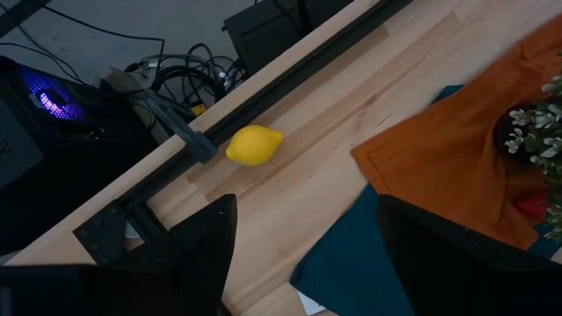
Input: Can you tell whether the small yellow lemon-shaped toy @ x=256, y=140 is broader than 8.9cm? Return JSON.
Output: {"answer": false}
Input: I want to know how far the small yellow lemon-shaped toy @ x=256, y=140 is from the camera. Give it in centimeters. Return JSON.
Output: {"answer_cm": 29.9}
